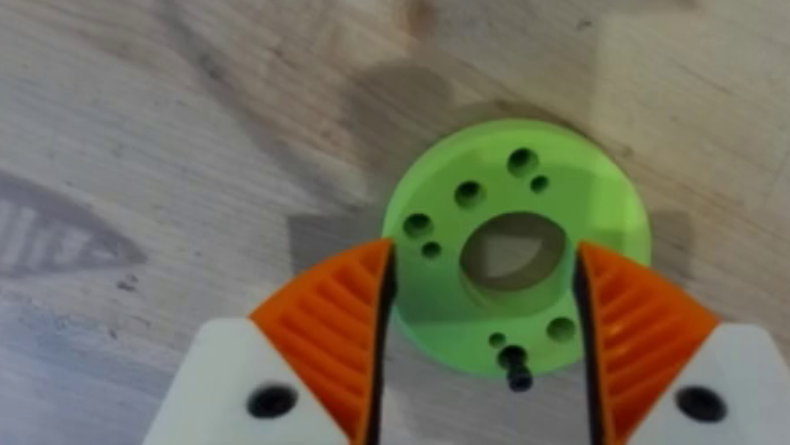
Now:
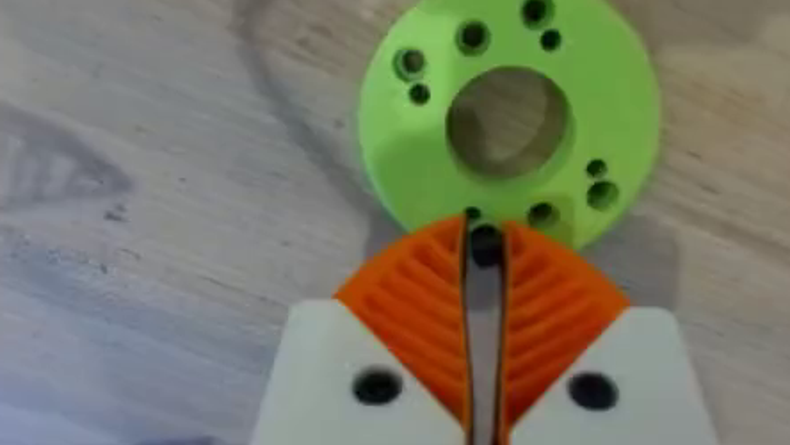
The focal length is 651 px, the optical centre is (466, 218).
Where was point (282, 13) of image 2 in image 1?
[307, 107]
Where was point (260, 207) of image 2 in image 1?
[273, 282]
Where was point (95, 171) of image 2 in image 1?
[109, 244]
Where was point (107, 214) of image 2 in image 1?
[119, 284]
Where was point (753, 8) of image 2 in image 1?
[741, 123]
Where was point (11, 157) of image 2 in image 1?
[23, 228]
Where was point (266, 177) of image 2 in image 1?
[281, 255]
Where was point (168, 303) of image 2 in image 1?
[176, 367]
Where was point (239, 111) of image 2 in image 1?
[259, 194]
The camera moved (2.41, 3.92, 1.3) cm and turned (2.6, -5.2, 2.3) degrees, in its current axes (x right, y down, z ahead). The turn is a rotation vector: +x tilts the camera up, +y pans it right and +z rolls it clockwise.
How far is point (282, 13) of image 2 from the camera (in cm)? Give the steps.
Match in image 1: (307, 107)
Lens distortion: small
With the camera's turn undone = (307, 107) rotated by (-2.6, 5.2, -2.3) degrees = (366, 144)
Parallax in y = 144 - 13 = 131 px
Pixels from centre = 144 - 218 = -74 px
Depth = (focal length * move down - pixels from centre * move ahead) / parallax = (651 * 3.92 - (-74) * 1.3) / 131 = (2551.92 - (-96.2)) / 131 = 2648.12 / 131 = 20.2 cm
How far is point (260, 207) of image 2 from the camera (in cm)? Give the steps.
Match in image 1: (273, 282)
Lens distortion: small
With the camera's turn undone = (273, 282) rotated by (-2.6, 5.2, -2.3) degrees = (338, 317)
Parallax in y = 317 - 207 = 110 px
Pixels from centre = 317 - 218 = 99 px
Depth = (focal length * move down - pixels from centre * move ahead) / parallax = (651 * 3.92 - 99 * 1.3) / 110 = (2551.92 - 128.7) / 110 = 2423.22 / 110 = 22.0 cm
